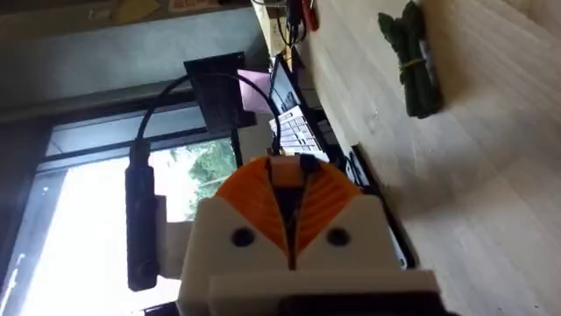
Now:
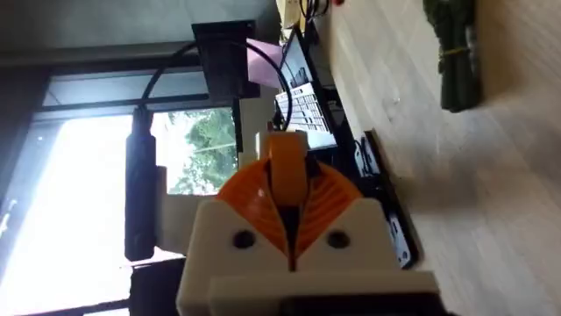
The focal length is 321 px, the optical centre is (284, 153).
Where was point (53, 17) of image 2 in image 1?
[52, 70]
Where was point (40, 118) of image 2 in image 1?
[44, 168]
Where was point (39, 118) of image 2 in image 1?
[43, 168]
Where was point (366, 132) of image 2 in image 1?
[353, 147]
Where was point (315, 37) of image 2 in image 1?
[299, 62]
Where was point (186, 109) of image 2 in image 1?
[186, 144]
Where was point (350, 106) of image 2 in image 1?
[336, 124]
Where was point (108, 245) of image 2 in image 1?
[119, 289]
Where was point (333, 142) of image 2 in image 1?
[326, 160]
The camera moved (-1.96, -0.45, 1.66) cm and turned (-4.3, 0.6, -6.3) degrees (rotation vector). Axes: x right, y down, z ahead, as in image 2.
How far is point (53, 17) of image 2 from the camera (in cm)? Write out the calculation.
Same point in image 1: (52, 70)
Lens distortion: small
With the camera's turn undone = (52, 70) rotated by (4.3, -0.6, 6.3) degrees = (53, 17)
Disparity in x = 53 - 53 = 0 px, too small to triangulate
Estimated depth ≈ 311.4 cm
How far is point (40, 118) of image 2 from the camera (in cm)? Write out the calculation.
Same point in image 1: (44, 168)
Lens distortion: small
With the camera's turn undone = (44, 168) rotated by (4.3, -0.6, 6.3) degrees = (39, 117)
Disparity in x = 39 - 40 = -1 px, too small to triangulate
Estimated depth ≈ 350.3 cm
